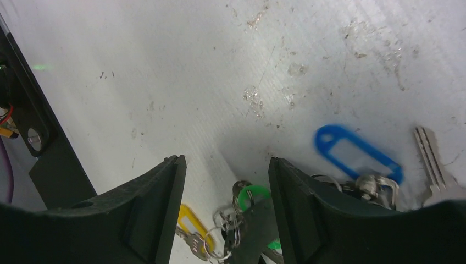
lateral move to align with the yellow tag seen at (191, 225): Left by 3.2 centimeters
